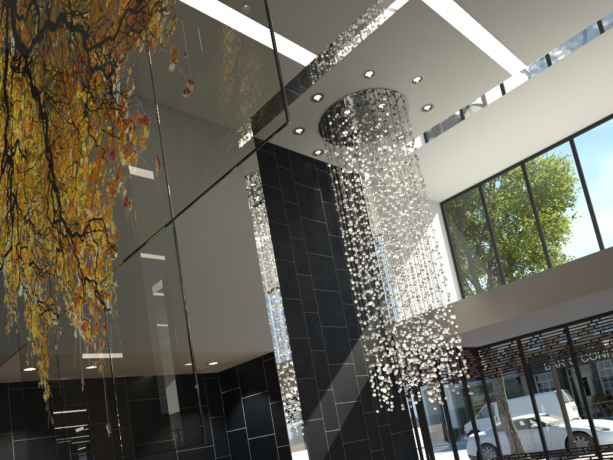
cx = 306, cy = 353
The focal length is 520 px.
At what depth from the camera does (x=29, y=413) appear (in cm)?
216

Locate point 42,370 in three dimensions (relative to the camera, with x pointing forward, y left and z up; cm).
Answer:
(204, 104, -6)

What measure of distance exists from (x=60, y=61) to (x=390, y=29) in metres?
5.07

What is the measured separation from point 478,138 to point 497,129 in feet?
1.01

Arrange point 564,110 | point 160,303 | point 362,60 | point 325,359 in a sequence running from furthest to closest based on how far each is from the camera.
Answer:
point 564,110 > point 325,359 > point 362,60 > point 160,303

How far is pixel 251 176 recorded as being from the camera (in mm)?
7114

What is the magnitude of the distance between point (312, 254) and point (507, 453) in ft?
18.0

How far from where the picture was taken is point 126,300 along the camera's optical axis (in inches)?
59.1

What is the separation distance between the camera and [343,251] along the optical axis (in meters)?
8.14

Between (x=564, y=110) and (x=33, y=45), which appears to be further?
(x=564, y=110)

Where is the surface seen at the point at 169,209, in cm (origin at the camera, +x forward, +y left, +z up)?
(132, 35, 37)

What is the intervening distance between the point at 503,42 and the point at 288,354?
15.4ft

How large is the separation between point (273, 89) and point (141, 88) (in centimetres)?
59

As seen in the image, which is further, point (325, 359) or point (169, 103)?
point (325, 359)

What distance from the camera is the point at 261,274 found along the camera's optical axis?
6.80 meters

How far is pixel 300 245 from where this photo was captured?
24.5ft

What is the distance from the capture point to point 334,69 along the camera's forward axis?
20.6 feet

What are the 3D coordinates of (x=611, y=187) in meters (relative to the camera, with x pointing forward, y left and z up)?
(8.51, -5.03, 2.75)

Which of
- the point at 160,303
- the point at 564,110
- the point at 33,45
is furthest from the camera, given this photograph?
the point at 564,110

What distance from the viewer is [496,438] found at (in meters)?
9.96

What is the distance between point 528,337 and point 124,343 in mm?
9260

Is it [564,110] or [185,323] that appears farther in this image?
[564,110]

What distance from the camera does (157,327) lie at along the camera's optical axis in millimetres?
1369
